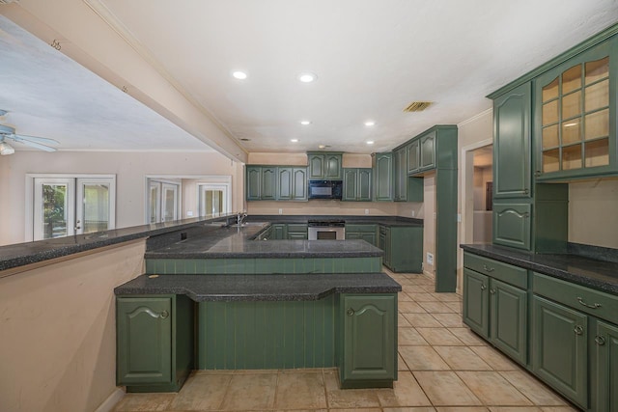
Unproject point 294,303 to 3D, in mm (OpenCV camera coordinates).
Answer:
(-107, 748, 1983)

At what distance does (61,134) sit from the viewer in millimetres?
4375

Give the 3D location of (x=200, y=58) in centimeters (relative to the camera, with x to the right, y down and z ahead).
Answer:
(-82, -111, 195)

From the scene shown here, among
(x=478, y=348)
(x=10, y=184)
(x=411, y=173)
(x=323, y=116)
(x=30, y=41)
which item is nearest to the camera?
(x=30, y=41)

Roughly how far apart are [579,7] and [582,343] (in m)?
1.91

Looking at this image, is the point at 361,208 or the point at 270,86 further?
the point at 361,208

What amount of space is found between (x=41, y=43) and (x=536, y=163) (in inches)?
153

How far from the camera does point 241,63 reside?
6.61 ft

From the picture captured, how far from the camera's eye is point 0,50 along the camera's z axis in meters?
1.96

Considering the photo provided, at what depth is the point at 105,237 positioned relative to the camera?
163 centimetres

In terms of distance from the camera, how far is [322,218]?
583 centimetres

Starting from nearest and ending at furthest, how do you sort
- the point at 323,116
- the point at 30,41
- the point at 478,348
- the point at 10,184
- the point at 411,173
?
the point at 30,41 < the point at 478,348 < the point at 323,116 < the point at 411,173 < the point at 10,184

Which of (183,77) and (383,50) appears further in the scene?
(183,77)

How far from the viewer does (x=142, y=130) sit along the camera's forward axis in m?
4.14

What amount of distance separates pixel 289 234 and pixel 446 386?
12.7ft

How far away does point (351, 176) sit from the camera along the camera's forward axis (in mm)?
5609

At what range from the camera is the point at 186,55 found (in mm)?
1905

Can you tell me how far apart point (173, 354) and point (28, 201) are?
6.02m

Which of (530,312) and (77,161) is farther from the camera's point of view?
(77,161)

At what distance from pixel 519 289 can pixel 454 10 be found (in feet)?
6.38

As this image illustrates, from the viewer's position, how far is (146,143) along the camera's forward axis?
4973 mm

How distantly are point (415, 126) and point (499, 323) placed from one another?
266cm

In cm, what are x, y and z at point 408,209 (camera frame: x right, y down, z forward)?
(207, 8, 536)
